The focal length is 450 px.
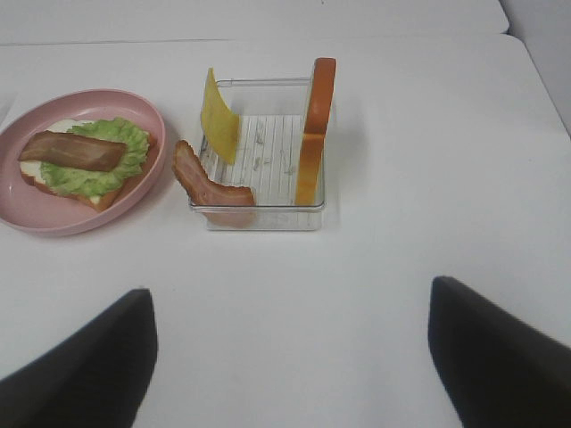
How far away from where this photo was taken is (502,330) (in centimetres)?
8.7

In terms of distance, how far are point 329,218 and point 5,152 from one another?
0.380 m

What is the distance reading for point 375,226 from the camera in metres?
0.455

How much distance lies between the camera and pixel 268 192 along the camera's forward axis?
486 mm

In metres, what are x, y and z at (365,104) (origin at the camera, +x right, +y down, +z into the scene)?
(0.100, -0.116, 0.557)

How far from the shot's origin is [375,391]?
1.198ft

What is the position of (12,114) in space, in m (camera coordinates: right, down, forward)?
(-0.347, -0.106, 0.573)

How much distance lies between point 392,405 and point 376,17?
1.729 feet

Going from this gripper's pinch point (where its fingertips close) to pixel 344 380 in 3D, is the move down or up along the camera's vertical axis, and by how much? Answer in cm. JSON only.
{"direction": "down", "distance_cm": 12.0}

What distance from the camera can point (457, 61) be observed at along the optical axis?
59.3 centimetres

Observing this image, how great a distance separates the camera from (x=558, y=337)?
1.255 ft

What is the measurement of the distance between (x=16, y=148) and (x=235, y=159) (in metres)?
0.257

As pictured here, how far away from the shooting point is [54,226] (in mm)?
466

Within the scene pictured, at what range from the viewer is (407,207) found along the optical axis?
1.529ft

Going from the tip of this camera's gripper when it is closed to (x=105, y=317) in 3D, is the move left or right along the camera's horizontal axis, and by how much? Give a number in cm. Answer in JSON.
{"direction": "left", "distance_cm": 3.9}

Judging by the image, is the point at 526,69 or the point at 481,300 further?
the point at 526,69

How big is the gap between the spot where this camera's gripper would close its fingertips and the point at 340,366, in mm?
284

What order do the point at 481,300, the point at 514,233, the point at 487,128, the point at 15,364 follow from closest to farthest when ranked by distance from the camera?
the point at 481,300 → the point at 15,364 → the point at 514,233 → the point at 487,128

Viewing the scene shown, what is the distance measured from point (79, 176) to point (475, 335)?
46.1 cm

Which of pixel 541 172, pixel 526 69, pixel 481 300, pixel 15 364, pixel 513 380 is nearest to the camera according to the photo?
pixel 513 380

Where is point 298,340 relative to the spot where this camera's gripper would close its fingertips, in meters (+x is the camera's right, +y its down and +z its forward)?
(0.011, 0.094, 0.272)

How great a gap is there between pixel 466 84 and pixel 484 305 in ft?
1.744

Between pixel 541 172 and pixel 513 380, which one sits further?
pixel 541 172

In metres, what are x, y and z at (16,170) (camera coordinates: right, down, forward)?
(-0.305, -0.031, 0.511)

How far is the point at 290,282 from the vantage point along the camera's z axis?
42.4cm

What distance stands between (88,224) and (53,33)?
382 mm
